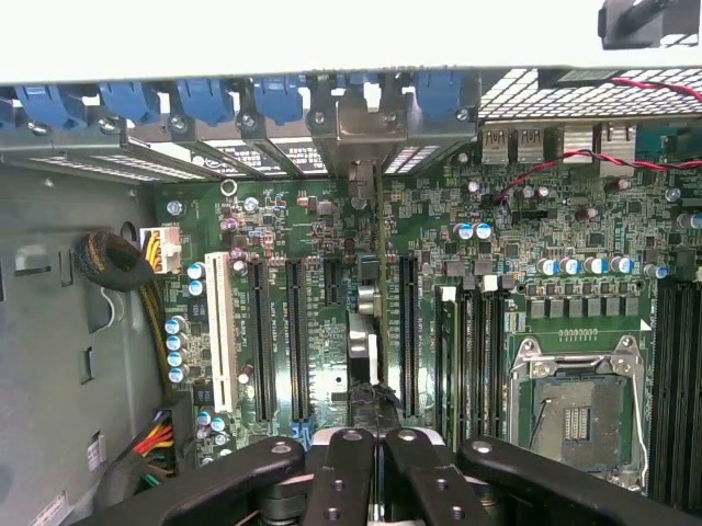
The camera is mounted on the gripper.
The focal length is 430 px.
Q: What is the depth separation between point (240, 458) and the CPU socket at (576, 407), the farther of the two? Answer in centimetres. Number only.
A: 14.6
Q: Measure how far the green motherboard at (275, 219) and the CPU socket at (576, 407) are from each other. Answer in centimetres. Number only.
A: 19.8
Q: Estimate how far from the lens the green motherboard at (275, 219) is. Answer in centimetres. Number only.
A: 23.4
Q: Seen from the camera, which is farther off, point (117, 301) or point (344, 307)?
A: point (344, 307)
Q: Depth estimate for point (483, 289), please. Answer in centimetres. Number only.
A: 22.1
Q: Let me know the depth of point (584, 351). Answer in centimetres. Number only.
A: 24.0
